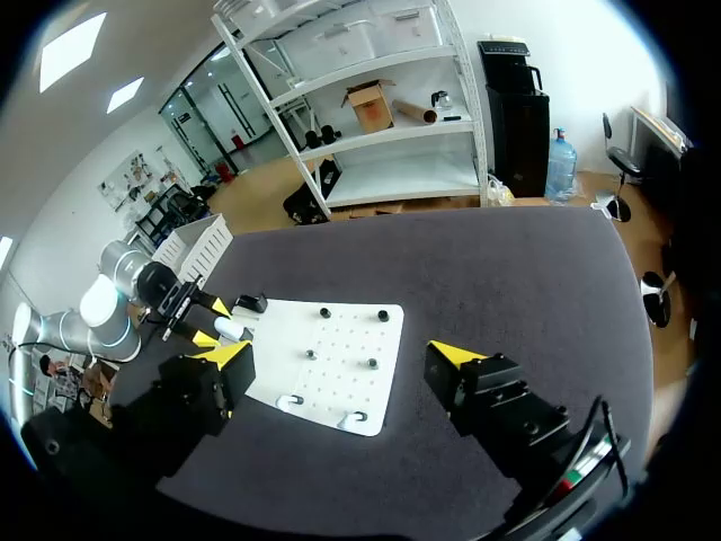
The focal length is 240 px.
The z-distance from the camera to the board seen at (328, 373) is 260 mm.
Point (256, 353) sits 315 mm from the camera.
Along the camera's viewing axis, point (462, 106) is 1135 mm out.
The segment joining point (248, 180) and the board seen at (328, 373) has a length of 3881 mm.
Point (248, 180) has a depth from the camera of 3490 mm.
